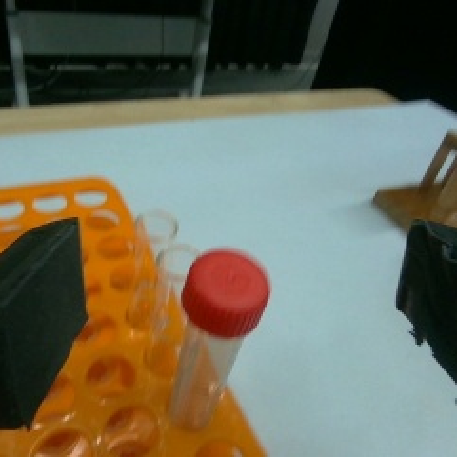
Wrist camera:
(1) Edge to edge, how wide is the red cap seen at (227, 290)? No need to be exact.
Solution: 2cm
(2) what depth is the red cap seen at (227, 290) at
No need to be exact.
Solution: 9cm
